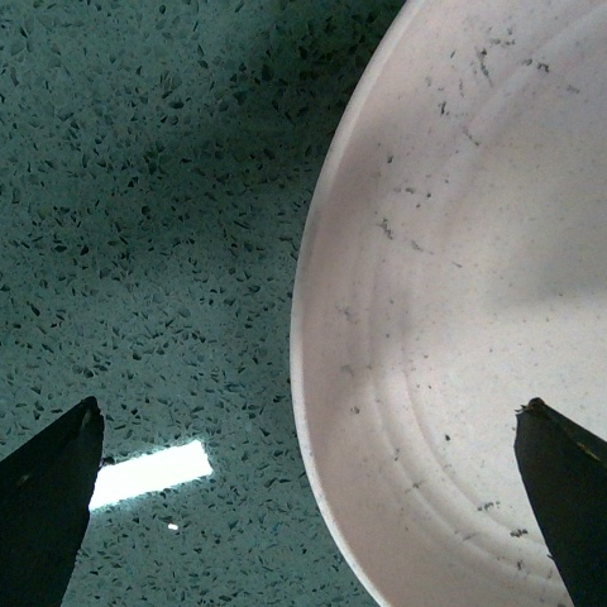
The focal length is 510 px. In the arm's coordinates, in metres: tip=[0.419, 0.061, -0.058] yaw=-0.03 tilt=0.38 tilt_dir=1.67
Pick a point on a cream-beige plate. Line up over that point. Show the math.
Cream-beige plate: pixel (484, 262)
Where the gripper would land: (307, 411)
Offset right in the image ≈ 0.045 m
Offset up in the image ≈ 0.031 m
Image right, in the arm's axes = (cos(yaw), sin(yaw)) = (cos(-0.03), sin(-0.03)) = (1.000, -0.030)
Image up, in the arm's axes = (-sin(yaw), cos(yaw)) = (0.030, 1.000)
Move = offset right × image right + offset up × image up = 0.045 × (1.000, -0.030) + 0.031 × (0.030, 1.000) = (0.046, 0.030) m
New position = tip + move = (0.419, 0.061) + (0.046, 0.030) = (0.465, 0.091) m
Distance to move = √(0.046² + 0.030²) = 0.055 m
Lined up already (within 0.02 m)? 0.055 ≥ 0.02, so no
